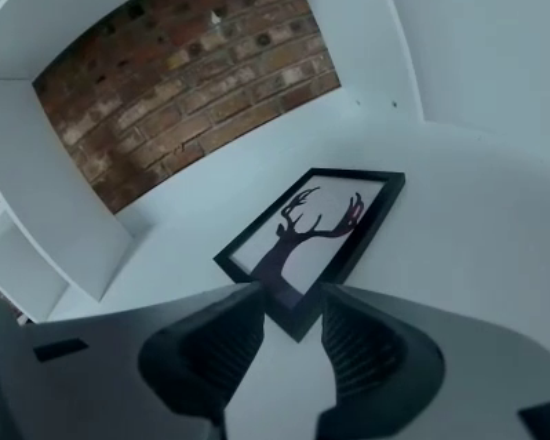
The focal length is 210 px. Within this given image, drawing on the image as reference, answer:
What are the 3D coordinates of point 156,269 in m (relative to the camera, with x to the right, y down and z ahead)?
(-0.201, 0.088, 0.336)

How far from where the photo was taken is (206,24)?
0.371 m

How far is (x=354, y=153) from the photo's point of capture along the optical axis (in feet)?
1.039

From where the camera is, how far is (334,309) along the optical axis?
0.310 feet

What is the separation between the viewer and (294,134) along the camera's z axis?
475 mm

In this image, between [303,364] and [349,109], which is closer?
[303,364]

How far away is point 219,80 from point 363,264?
1.749ft

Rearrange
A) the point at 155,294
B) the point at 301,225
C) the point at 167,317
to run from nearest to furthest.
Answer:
1. the point at 167,317
2. the point at 301,225
3. the point at 155,294

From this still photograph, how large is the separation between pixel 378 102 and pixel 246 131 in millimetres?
351

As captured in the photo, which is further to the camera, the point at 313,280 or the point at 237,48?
the point at 237,48

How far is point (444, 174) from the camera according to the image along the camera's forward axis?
0.190 meters

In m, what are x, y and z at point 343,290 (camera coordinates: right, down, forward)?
(0.033, 0.035, 0.097)

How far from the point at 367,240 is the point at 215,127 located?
0.493m

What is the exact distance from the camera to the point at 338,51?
36.6cm

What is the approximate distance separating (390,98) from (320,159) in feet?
0.636

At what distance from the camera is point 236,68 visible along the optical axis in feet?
1.467

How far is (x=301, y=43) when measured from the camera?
438 millimetres

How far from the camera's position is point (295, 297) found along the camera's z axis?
0.567 ft

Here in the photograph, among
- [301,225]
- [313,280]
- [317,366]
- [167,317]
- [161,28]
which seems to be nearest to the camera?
[167,317]

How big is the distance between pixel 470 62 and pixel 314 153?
0.303 m

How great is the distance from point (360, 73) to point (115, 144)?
25.59 inches

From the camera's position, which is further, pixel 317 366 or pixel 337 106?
pixel 337 106

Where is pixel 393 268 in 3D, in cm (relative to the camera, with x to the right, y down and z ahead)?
(9.5, 4.2, 15.5)
